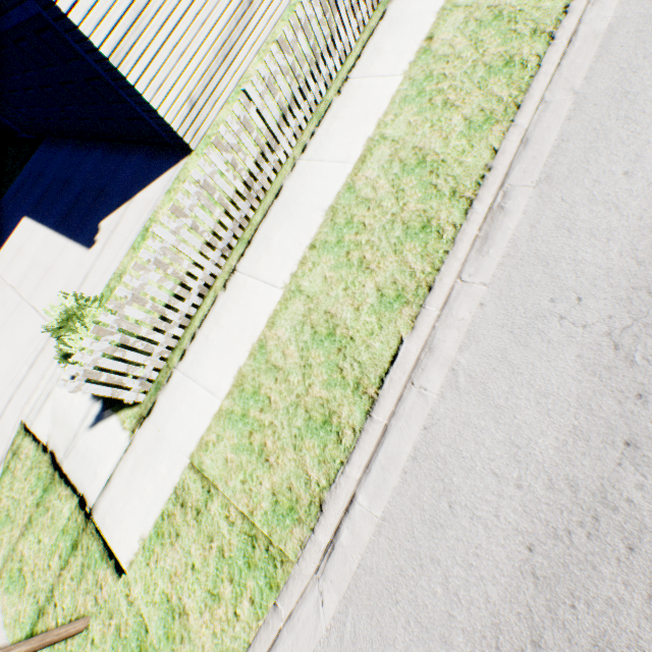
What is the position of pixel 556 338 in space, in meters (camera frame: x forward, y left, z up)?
(3.16, -2.24, -0.12)

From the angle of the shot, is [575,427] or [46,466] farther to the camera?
[46,466]

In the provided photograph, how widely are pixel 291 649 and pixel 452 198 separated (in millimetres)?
5177

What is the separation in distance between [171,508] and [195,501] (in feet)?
1.27

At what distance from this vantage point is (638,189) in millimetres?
3320

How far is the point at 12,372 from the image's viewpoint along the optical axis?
7215 mm

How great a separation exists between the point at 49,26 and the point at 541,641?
10608 mm

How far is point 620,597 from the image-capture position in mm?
2402

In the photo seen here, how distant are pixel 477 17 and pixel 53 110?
11439 mm

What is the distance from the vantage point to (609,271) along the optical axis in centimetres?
317

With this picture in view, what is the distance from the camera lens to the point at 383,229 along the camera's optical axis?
4.33m

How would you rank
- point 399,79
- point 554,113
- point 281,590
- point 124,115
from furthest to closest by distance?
point 124,115 → point 399,79 → point 554,113 → point 281,590

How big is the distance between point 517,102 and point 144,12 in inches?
259

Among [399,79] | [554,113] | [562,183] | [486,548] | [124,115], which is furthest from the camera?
[124,115]

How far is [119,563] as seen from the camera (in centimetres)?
421

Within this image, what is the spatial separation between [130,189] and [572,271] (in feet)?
30.1

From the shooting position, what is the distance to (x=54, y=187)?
10.3 m

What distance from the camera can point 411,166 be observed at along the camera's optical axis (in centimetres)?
452

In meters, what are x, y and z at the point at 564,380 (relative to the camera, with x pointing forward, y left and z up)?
(3.01, -2.21, -0.50)

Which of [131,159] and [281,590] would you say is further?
[131,159]

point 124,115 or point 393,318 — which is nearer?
point 393,318

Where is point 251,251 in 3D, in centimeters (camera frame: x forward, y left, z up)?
(529, 121, 121)

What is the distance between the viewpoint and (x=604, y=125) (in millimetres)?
3703
